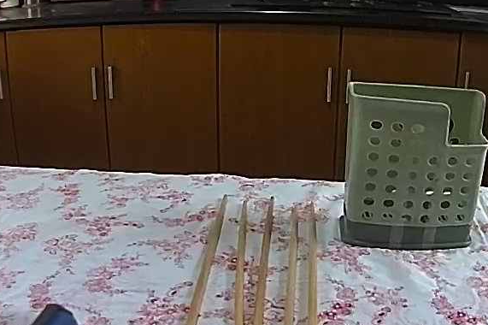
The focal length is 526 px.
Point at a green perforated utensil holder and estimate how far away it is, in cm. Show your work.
Location: (413, 167)
Endpoints: (410, 250), (419, 84)
Apparent size = sqrt((419 - 410)^2 + (250 - 84)^2) = 166 px
Real size ≈ 15.8 cm
Distance from the camera = focal length * real size / apparent size = 526 * 15.8 / 166 = 50.1 cm
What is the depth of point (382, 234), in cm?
48.4
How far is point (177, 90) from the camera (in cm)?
161.7
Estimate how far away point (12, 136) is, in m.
1.666
